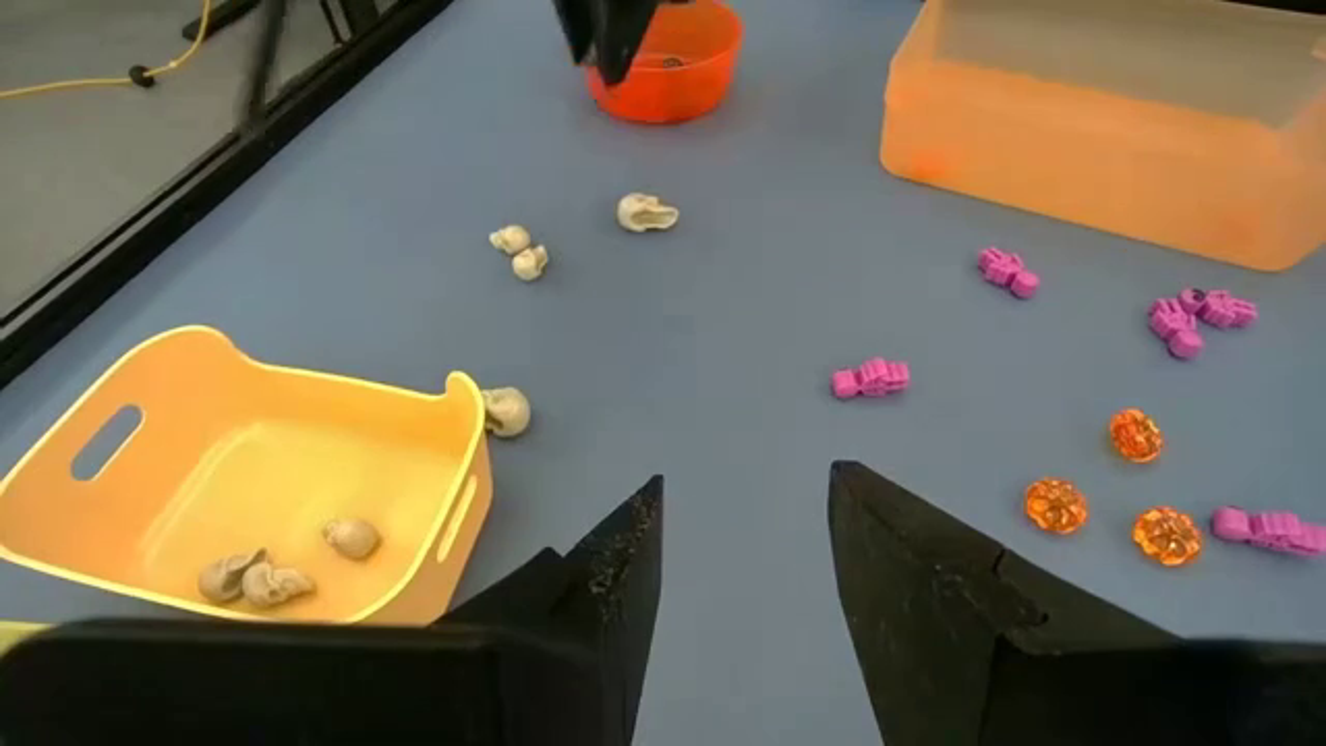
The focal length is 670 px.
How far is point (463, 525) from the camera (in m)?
0.246
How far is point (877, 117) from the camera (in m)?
0.469
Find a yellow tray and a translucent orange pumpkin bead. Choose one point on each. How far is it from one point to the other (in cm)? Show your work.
Yellow tray: at (270, 448), depth ≈ 30.2 cm
Translucent orange pumpkin bead: at (1057, 500), depth ≈ 27.9 cm
Offset across the image ≈ 34.4 cm
Depth offset = 30.2 − 27.9 = 2.3 cm
Total distance = √(offset across the image² + depth offset²) = √(34.4² + 2.3²) = 34.5 cm
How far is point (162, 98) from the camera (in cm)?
215.0
